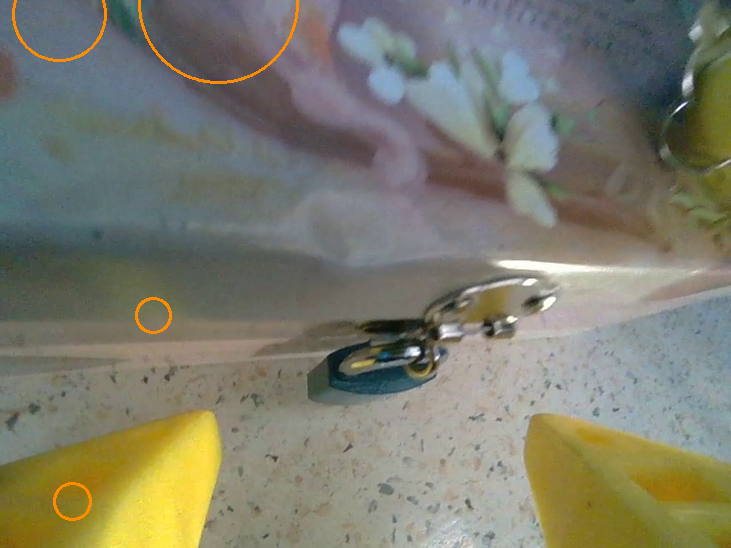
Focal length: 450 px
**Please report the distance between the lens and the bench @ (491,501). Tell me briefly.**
13.9 cm.

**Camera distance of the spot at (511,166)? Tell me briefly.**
I'd estimate 6.0 cm.

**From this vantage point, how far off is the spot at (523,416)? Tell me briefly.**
About 15.6 cm.

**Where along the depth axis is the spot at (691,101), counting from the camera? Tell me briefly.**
Close to 7.7 cm.

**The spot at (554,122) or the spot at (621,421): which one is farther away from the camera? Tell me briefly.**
It's the spot at (621,421).

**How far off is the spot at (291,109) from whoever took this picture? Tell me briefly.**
Somewhere near 4.9 cm.

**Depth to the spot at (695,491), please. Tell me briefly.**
Looks like 6.6 cm.

